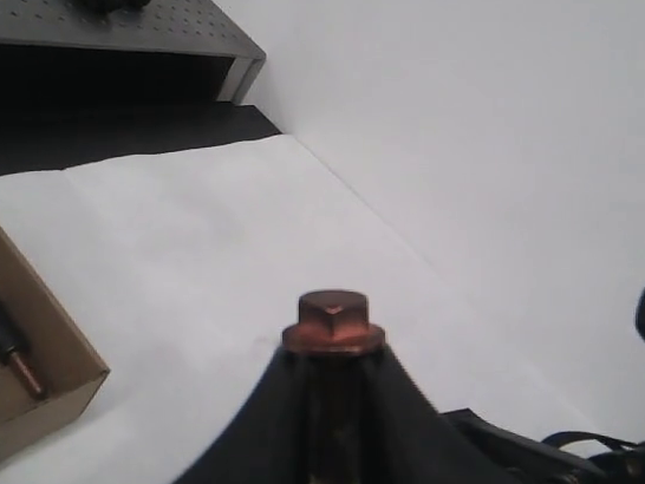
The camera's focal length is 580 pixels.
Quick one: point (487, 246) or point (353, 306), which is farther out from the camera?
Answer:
Point (487, 246).
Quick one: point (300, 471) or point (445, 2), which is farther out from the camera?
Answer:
Point (445, 2).
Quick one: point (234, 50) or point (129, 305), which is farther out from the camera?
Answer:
Point (234, 50).
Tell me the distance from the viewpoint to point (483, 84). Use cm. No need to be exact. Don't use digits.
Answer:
Sixty centimetres.
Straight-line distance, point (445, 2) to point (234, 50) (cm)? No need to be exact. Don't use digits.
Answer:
Twenty-five centimetres.
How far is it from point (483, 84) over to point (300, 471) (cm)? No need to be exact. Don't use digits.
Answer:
Fifty-seven centimetres.
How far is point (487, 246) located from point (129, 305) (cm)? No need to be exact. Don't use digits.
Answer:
Forty centimetres.
